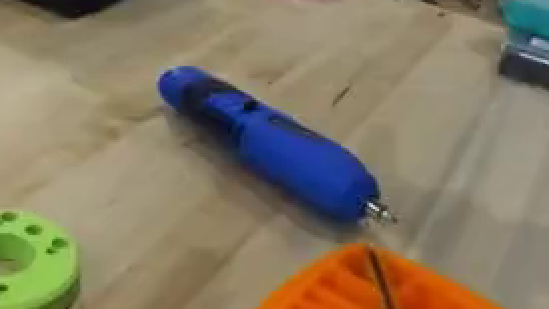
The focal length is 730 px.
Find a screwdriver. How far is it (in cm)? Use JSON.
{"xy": [283, 151], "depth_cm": 50.3}
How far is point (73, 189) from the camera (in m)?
0.493
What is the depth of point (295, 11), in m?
0.824
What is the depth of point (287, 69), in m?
0.698
